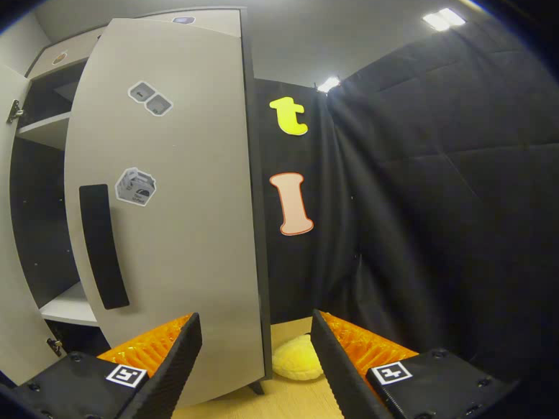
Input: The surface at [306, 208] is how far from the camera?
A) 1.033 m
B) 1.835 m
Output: A)
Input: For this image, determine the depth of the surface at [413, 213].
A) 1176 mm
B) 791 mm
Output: B)
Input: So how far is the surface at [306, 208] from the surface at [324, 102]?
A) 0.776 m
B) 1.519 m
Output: A)
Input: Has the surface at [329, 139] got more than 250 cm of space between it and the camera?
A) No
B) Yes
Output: A)
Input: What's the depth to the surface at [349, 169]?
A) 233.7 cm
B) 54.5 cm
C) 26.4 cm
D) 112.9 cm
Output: D)
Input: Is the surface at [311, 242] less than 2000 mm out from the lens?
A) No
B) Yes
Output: B)
